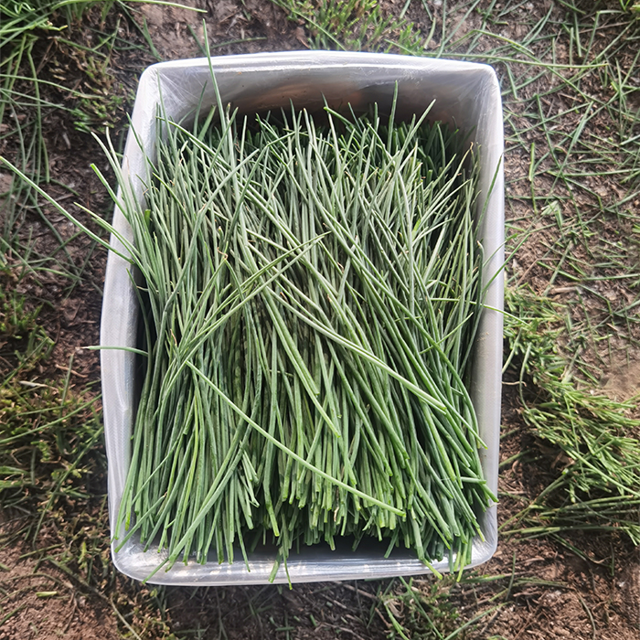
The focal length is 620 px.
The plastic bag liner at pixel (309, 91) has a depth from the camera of 49 centimeters.
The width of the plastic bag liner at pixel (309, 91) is 29 centimeters.
